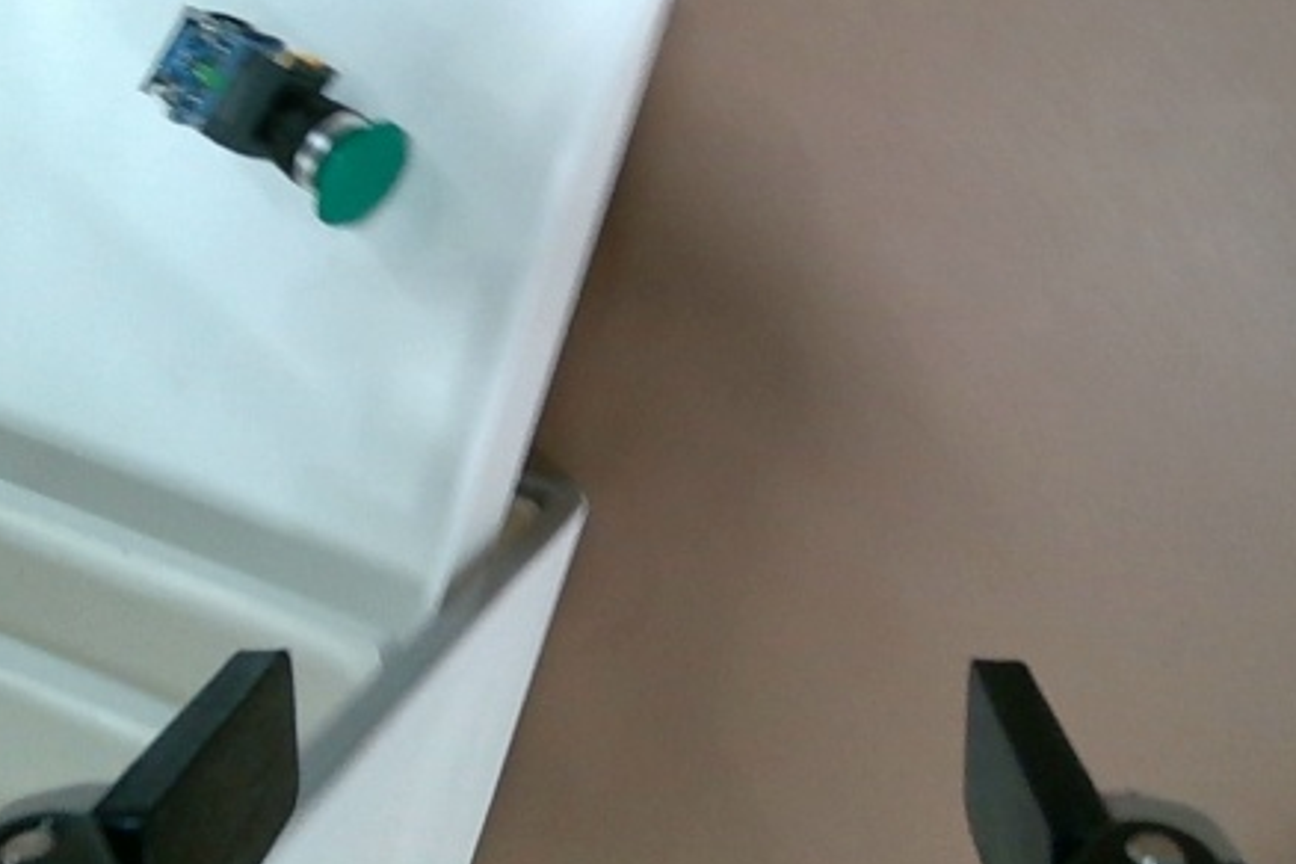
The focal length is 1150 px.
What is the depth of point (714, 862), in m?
0.464
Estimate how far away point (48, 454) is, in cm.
40.7
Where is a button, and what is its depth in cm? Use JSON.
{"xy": [282, 108], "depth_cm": 35.8}
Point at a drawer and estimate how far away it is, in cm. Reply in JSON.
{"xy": [122, 359], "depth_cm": 40.2}
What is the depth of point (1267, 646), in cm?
41.8
